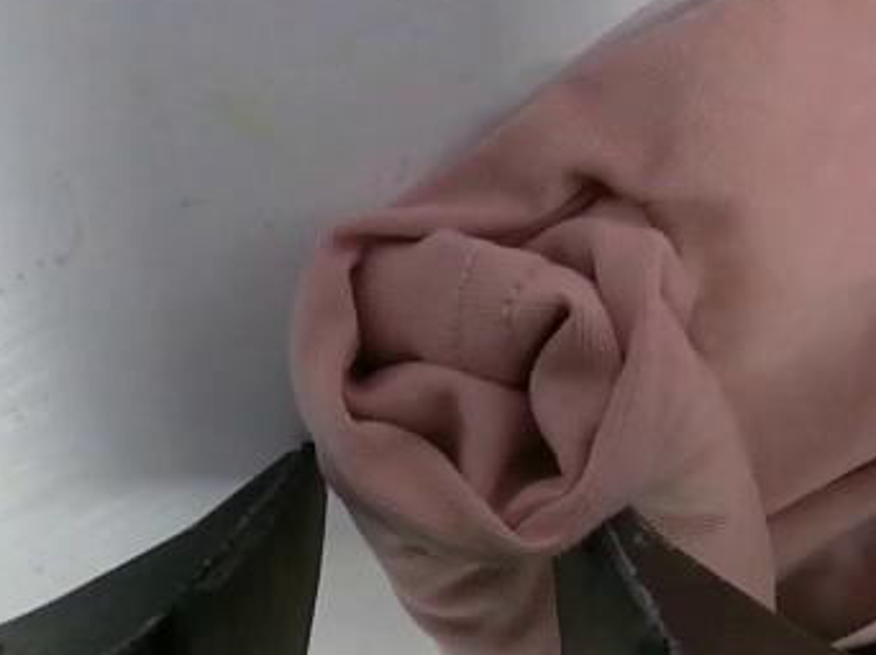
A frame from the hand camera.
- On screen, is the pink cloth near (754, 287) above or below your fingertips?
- above
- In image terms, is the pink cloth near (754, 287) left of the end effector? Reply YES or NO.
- NO
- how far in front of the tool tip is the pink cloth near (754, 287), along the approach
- 2.1 centimetres
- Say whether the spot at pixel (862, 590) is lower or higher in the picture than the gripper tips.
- lower
